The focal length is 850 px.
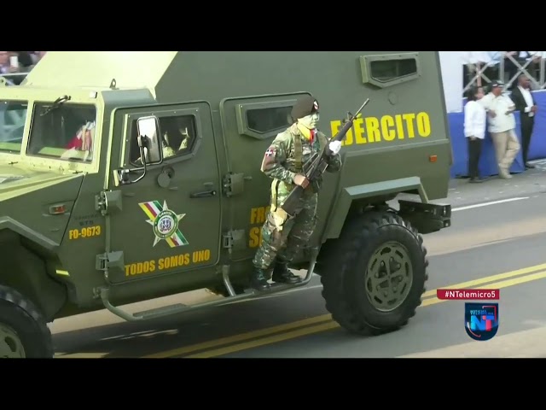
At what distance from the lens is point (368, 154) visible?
24.7 feet

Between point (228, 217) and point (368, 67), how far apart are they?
1934 millimetres

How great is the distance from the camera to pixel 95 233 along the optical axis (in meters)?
6.25

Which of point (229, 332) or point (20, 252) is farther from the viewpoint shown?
point (229, 332)

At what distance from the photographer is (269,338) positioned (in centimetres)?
775

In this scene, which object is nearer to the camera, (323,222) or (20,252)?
(20,252)

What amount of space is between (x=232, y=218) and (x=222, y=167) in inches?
16.9

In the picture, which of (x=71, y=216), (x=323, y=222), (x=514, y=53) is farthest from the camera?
(x=514, y=53)

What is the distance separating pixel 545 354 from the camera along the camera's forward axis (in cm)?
711

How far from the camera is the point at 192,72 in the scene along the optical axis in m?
6.75

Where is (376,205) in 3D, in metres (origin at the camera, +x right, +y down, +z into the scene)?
(0.96, 0.00, 7.87)

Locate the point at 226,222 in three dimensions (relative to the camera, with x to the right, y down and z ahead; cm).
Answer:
(-38, 14, 691)

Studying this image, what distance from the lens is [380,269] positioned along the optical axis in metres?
7.59

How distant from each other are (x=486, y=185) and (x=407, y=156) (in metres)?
8.60

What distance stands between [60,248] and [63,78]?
1.74 metres

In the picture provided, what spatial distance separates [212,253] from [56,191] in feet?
4.62

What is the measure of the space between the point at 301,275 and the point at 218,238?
1.18 meters

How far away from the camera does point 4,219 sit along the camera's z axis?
585 cm

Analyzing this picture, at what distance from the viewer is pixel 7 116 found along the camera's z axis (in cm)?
727

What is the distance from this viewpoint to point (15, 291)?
19.6ft

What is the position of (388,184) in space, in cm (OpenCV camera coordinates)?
(103, -19, 763)

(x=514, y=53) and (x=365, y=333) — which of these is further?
(x=514, y=53)

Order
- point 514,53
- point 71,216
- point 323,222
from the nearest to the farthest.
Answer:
point 71,216 < point 323,222 < point 514,53
